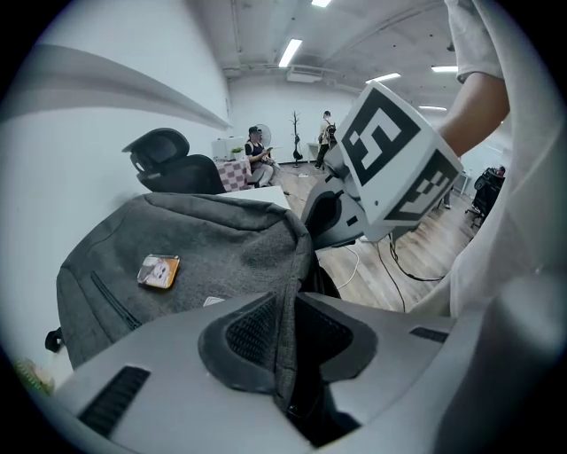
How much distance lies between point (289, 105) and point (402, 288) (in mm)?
5097

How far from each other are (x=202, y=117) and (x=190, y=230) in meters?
2.416

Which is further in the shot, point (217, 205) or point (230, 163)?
point (230, 163)

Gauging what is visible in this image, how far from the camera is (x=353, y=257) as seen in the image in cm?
111.3

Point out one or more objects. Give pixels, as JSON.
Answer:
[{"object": "grey bag fabric", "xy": [285, 293]}]

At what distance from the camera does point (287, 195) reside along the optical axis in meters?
2.286

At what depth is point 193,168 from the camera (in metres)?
0.446

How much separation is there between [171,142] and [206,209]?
0.462 meters

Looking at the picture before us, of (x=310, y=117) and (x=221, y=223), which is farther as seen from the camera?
(x=310, y=117)

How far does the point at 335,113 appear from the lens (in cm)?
371.5

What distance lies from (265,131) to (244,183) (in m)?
3.151

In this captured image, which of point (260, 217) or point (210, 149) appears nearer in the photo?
point (260, 217)

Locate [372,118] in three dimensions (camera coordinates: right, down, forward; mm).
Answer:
(58, -72, 64)

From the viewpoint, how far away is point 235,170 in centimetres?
142.3

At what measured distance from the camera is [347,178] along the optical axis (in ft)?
0.377

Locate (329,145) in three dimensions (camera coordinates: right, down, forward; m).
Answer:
(1.164, -2.091, 3.059)

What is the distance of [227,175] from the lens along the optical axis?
4.700ft

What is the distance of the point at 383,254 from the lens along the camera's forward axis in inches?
43.21
